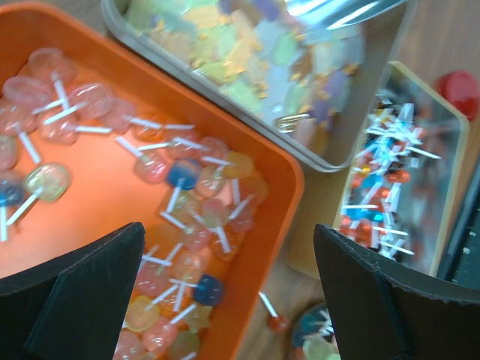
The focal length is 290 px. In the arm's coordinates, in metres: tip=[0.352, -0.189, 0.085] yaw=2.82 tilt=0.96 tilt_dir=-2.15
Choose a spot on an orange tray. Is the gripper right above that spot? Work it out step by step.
Orange tray: at (106, 198)
Spot straight below the gripper: (199, 221)
Offset right in the image ≈ -0.062 m
Offset up in the image ≈ 0.016 m
Image right, in the arm's axes = (cos(yaw), sin(yaw)) = (cos(2.82), sin(2.82)) = (-0.949, 0.316)
Image up, in the arm's axes = (-sin(yaw), cos(yaw)) = (-0.316, -0.949)
Move = offset right × image right + offset up × image up = -0.062 × (-0.949, 0.316) + 0.016 × (-0.316, -0.949) = (0.054, -0.035) m
Goal = tip + move = (0.352, -0.189) + (0.054, -0.035) = (0.406, -0.224) m
Distance to move = √(0.054² + (-0.035)²) = 0.064 m
Lined up (within 0.02 m)? 0.064 ≥ 0.02, so no
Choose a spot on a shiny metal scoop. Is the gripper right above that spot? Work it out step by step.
Shiny metal scoop: at (331, 14)
Spot straight below the gripper: (199, 221)
Offset right in the image ≈ 0.120 m
Offset up in the image ≈ 0.188 m
Image right, in the arm's axes = (cos(yaw), sin(yaw)) = (cos(2.82), sin(2.82)) = (-0.949, 0.316)
Image up, in the arm's axes = (-sin(yaw), cos(yaw)) = (-0.316, -0.949)
Move = offset right × image right + offset up × image up = 0.120 × (-0.949, 0.316) + 0.188 × (-0.316, -0.949) = (-0.173, -0.140) m
Goal = tip + move = (0.352, -0.189) + (-0.173, -0.140) = (0.179, -0.329) m
Distance to move = √((-0.173)² + (-0.140)²) = 0.223 m
Lined up (within 0.02 m)? 0.223 ≥ 0.02, so no
